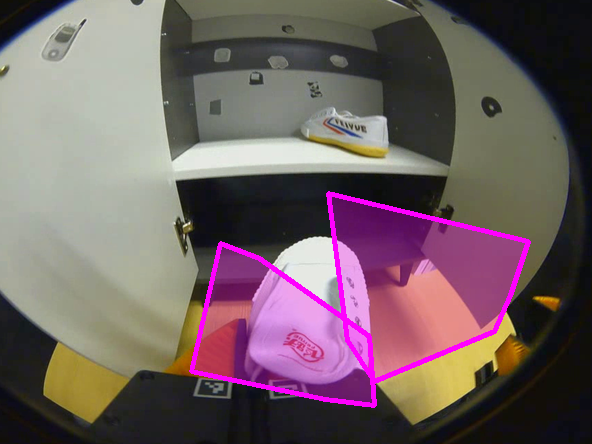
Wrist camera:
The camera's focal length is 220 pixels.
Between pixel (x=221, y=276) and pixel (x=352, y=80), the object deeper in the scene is pixel (x=352, y=80).
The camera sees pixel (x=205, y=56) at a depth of 0.351 metres.
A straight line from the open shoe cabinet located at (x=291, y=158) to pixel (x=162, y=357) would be 0.337 metres long.
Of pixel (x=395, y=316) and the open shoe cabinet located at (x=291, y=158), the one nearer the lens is the open shoe cabinet located at (x=291, y=158).
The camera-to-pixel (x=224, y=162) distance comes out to 0.276 metres.
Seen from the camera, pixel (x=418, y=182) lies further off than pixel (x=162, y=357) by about 0.260 metres.
